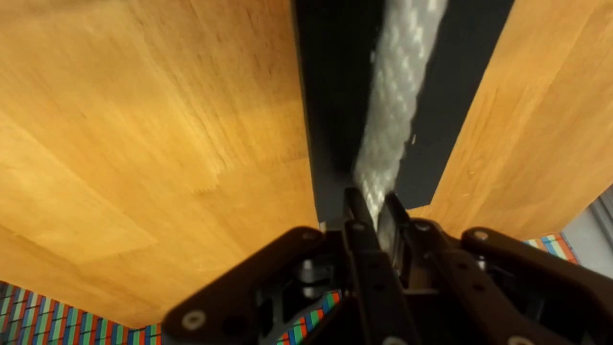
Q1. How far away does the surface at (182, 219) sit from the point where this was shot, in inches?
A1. 11.1 in

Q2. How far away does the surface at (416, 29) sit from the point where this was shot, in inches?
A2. 3.8 in

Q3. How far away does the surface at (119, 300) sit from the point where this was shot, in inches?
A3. 15.5 in

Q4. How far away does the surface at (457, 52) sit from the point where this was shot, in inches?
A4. 4.7 in

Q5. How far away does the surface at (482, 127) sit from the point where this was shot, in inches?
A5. 10.0 in

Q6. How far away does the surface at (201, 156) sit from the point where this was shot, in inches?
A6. 8.9 in

